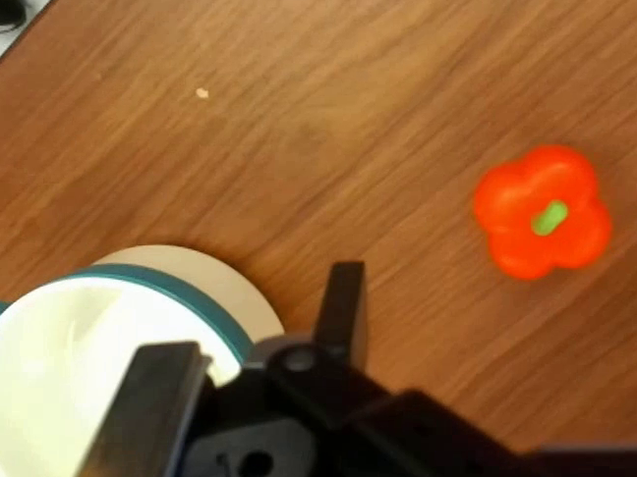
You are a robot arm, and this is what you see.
additional distance point 91,172 beyond point 337,403:
25 cm
shallower of point 603,62 and point 189,421:
point 189,421
point-to-point distance point 337,403–point 91,172:
28 cm
distance camera to point 14,408:
35 cm
point 476,379 distance from lens:
35 cm
depth to point 374,315:
35 cm
